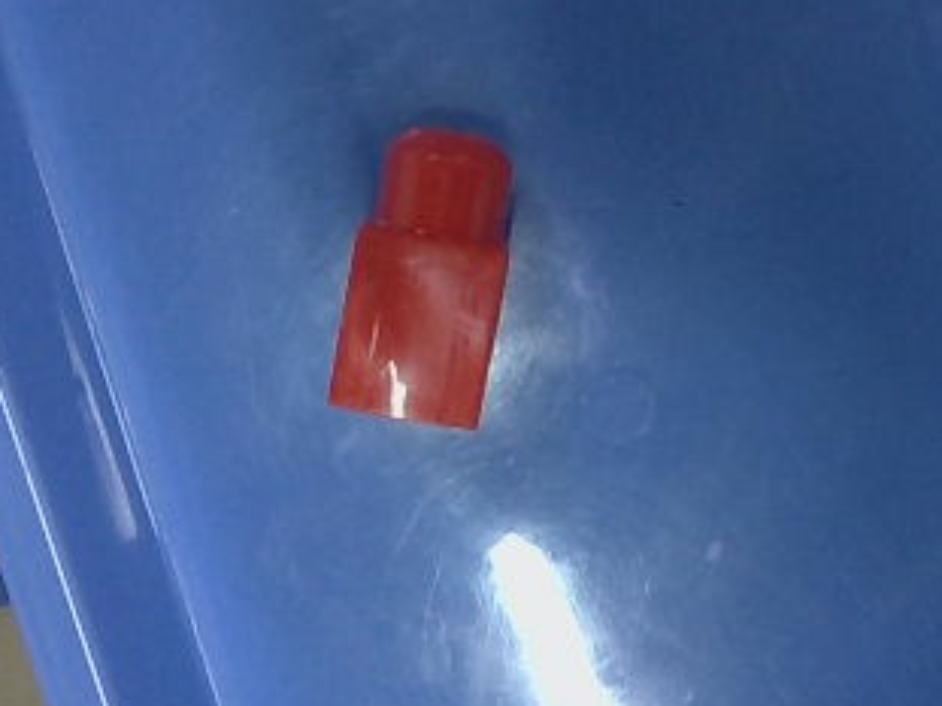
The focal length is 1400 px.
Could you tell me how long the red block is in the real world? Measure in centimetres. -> 6.0
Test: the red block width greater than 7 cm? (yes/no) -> no
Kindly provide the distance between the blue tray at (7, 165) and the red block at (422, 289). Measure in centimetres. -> 9.4
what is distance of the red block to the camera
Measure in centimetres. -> 27.8
